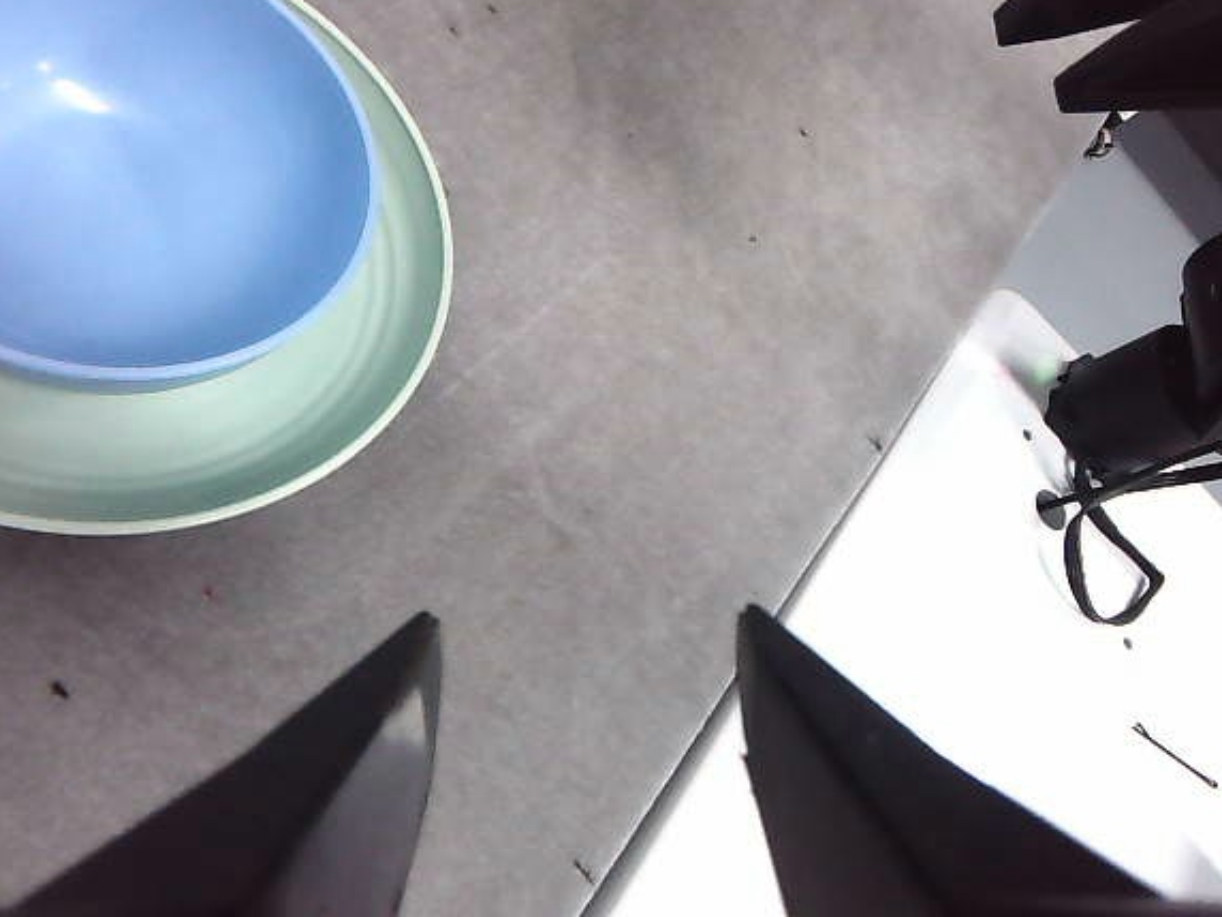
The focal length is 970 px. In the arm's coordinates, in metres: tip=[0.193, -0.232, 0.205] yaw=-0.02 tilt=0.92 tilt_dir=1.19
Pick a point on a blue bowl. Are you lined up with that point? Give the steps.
Blue bowl: at (133, 163)
Going straight down, the gripper lands at: (317, 794)
Gap right in the image ≈ -0.082 m
Gap up in the image ≈ 0.161 m
Image right, in the arm's axes = (cos(yaw), sin(yaw)) = (cos(-0.02), sin(-0.02)) = (1.000, -0.020)
Image up, in the arm's axes = (-sin(yaw), cos(yaw)) = (0.020, 1.000)
Move = gap right · image right + gap up · image up = -0.082 · (1.000, -0.020) + 0.161 · (0.020, 1.000) = (-0.079, 0.163) m
Goal = tip + move = (0.193, -0.232) + (-0.079, 0.163) = (0.114, -0.069) m
Length of the move = √((-0.079)² + 0.163²) = 0.181 m
Lined up (within 0.02 m)? 0.181 ≥ 0.02, so no
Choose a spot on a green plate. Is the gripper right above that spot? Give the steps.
Green plate: at (5, 447)
Going straight down, the gripper lands at: (317, 794)
Gap right in the image ≈ -0.090 m
Gap up in the image ≈ 0.067 m
Image right, in the arm's axes = (cos(yaw), sin(yaw)) = (cos(-0.02), sin(-0.02)) = (1.000, -0.020)
Image up, in the arm's axes = (-sin(yaw), cos(yaw)) = (0.020, 1.000)
Move = gap right · image right + gap up · image up = -0.090 · (1.000, -0.020) + 0.067 · (0.020, 1.000) = (-0.089, 0.069) m
Goal = tip + move = (0.193, -0.232) + (-0.089, 0.069) = (0.104, -0.163) m
Length of the move = √((-0.089)² + 0.069²) = 0.113 m
Lined up (within 0.02 m)? 0.113 ≥ 0.02, so no
